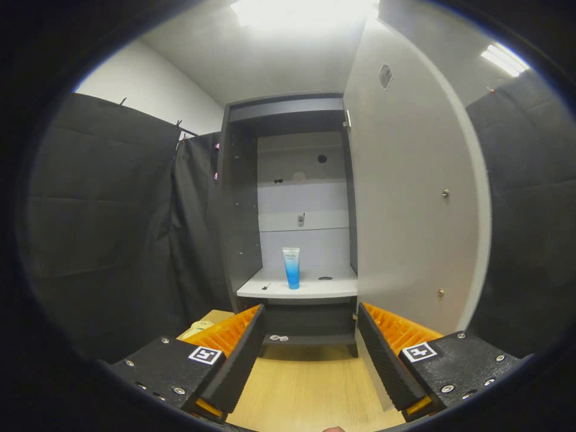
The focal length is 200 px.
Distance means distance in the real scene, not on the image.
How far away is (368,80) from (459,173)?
0.932 feet

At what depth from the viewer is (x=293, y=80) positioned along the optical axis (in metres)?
1.841

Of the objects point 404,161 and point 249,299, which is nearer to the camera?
point 404,161

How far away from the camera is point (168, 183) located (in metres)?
1.138

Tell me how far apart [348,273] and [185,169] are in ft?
3.997

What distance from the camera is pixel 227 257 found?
1.542ft

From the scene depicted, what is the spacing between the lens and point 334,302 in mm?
682

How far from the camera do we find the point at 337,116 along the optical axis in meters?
0.533

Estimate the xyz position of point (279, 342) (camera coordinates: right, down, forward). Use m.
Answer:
(-0.041, 0.414, 0.456)

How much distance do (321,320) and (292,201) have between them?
0.503 m

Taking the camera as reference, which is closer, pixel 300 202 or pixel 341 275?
pixel 341 275

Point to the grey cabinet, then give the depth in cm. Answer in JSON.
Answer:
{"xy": [245, 198], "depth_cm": 63.3}

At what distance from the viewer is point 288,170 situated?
75.7cm

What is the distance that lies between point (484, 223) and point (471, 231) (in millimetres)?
15

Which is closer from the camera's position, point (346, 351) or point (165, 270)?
point (346, 351)

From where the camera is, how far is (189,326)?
0.932m

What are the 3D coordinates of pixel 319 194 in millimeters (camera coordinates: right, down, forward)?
(117, -95, 728)

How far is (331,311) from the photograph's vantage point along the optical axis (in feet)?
2.040
